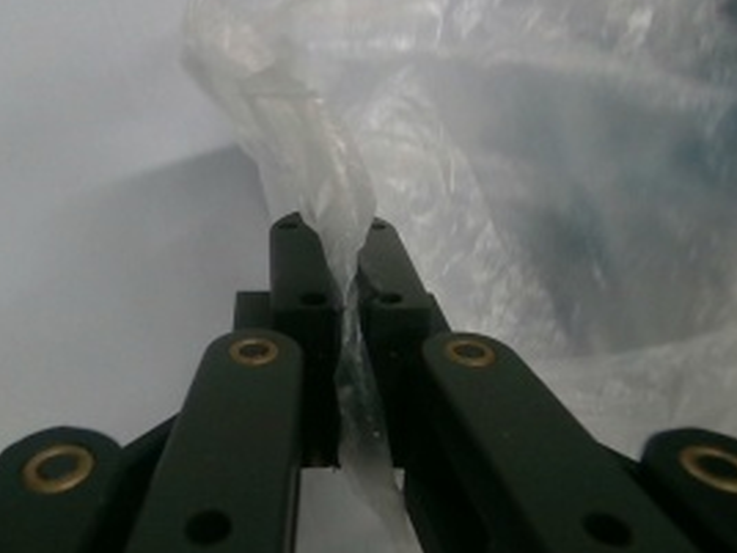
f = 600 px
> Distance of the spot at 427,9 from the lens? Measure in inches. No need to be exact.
The spot at 427,9 sits 6 inches from the camera.
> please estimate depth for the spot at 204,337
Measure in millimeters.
The spot at 204,337 lies at roughly 124 millimeters from the camera.
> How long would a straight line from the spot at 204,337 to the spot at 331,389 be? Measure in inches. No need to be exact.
The distance of the spot at 204,337 from the spot at 331,389 is about 2 inches.
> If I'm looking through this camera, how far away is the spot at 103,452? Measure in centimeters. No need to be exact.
The depth of the spot at 103,452 is 6 centimeters.
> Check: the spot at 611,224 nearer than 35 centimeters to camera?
Yes
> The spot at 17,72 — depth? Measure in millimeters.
Seen from the camera, the spot at 17,72 lies at a depth of 131 millimeters.
